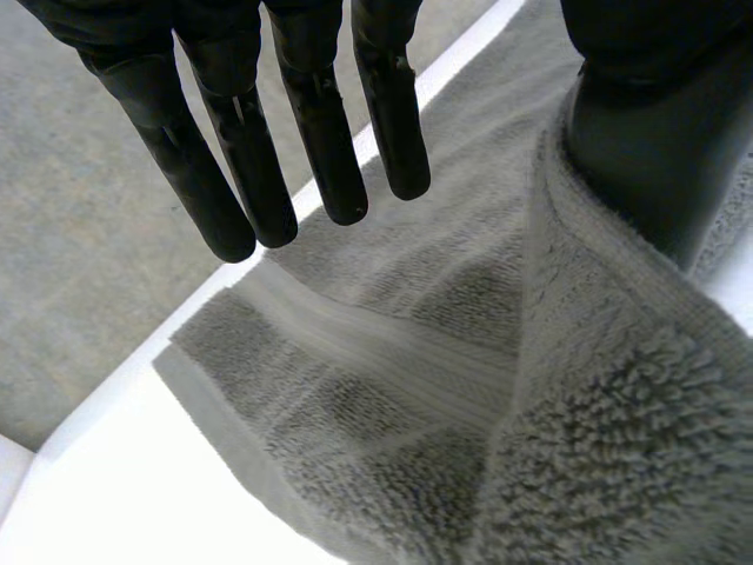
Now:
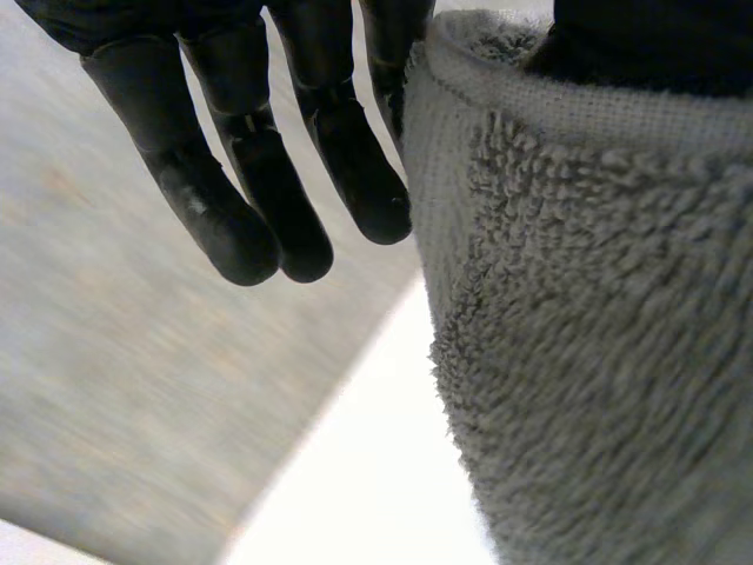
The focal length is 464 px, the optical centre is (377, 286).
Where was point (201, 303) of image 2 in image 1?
[60, 168]
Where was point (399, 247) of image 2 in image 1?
hidden
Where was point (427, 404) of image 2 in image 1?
hidden
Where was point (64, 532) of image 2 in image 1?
out of view
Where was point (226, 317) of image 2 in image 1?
[85, 187]
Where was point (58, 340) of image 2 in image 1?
out of view
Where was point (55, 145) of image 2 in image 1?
out of view
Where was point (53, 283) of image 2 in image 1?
out of view
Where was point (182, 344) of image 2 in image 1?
[36, 204]
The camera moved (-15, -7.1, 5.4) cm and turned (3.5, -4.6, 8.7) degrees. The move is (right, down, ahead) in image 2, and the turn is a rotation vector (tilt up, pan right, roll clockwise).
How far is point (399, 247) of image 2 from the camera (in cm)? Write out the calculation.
Match in image 1: hidden, so can't triangulate
Estimated depth ~ 62.3 cm
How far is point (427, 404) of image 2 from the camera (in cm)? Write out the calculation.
Match in image 1: hidden, so can't triangulate
Estimated depth ~ 48.0 cm
